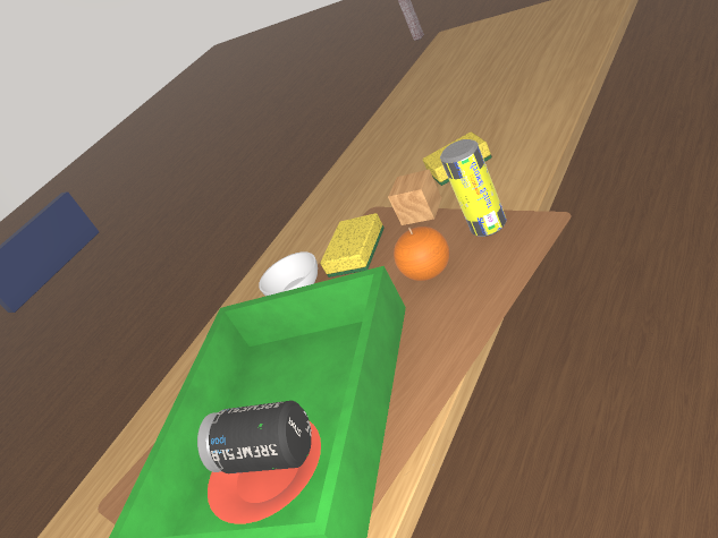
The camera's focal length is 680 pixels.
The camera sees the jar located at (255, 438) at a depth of seventy-two centimetres.
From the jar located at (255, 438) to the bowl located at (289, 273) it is forty-two centimetres.
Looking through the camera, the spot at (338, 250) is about one hundred five centimetres away.
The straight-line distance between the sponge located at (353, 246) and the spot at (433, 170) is twenty centimetres.
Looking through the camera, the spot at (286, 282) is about one hundred nine centimetres away.
